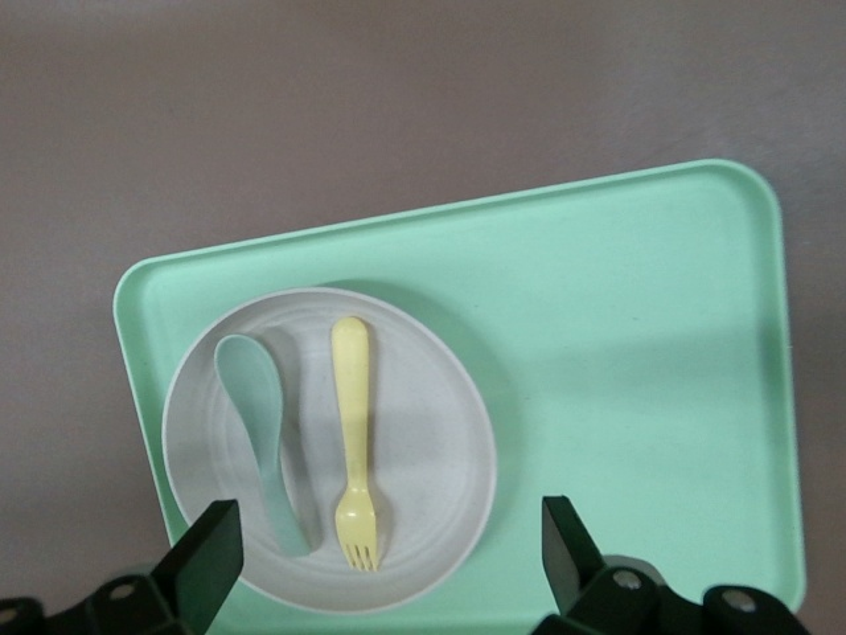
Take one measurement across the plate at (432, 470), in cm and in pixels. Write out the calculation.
True size: about 19.6 cm
Opposite edges: (214, 324), (448, 574)
Size in pixels = sqrt((448 - 214)^2 + (574 - 324)^2) = 342 px
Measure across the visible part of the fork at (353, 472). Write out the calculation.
True size: about 15.6 cm
Opposite edges: (346, 318), (358, 569)
Size in pixels = sqrt((358 - 346)^2 + (569 - 318)^2) = 251 px
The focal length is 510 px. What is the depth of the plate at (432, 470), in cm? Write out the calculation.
Distance = focal length * true size / size in pixels = 510 * 19.6 / 342 = 29.2 cm
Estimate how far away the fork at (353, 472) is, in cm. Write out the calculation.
Distance = focal length * true size / size in pixels = 510 * 15.6 / 251 = 31.7 cm
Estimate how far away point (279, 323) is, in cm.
30.1
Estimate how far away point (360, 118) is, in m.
0.287
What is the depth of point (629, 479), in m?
0.293
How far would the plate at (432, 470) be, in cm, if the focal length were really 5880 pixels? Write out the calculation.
Distance = focal length * true size / size in pixels = 5880 * 19.6 / 342 = 337.0 cm
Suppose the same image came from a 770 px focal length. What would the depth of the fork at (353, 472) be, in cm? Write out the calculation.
Distance = focal length * true size / size in pixels = 770 * 15.6 / 251 = 47.9 cm
